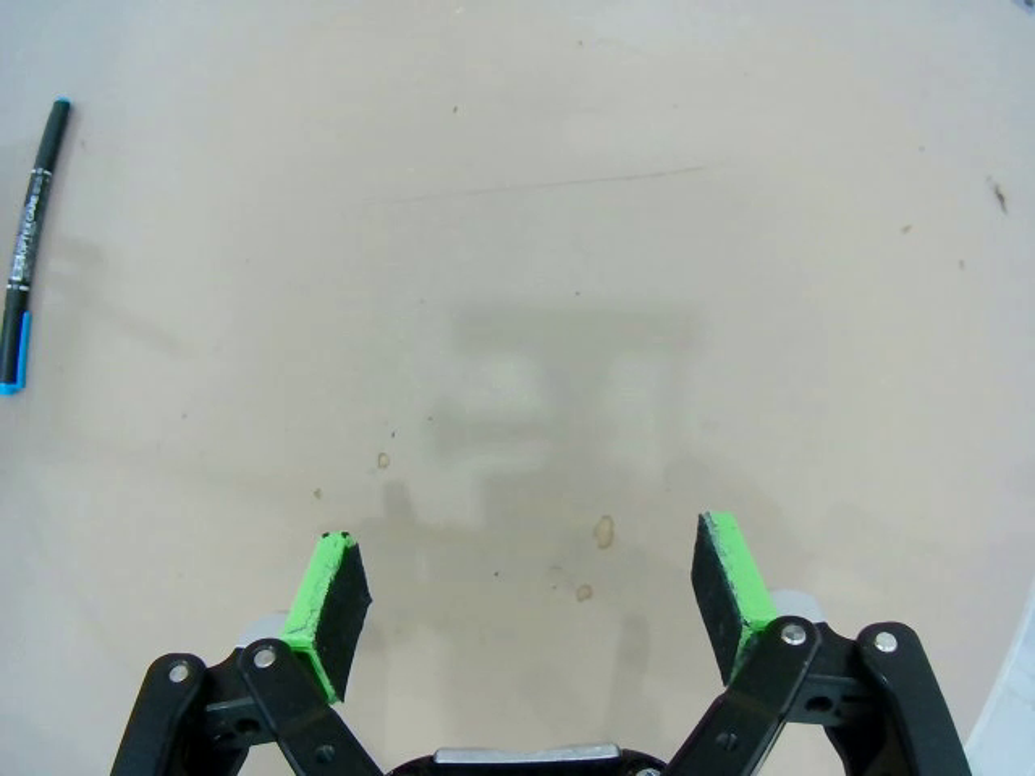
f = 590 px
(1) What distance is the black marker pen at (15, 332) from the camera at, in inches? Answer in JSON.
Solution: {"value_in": 7.2}
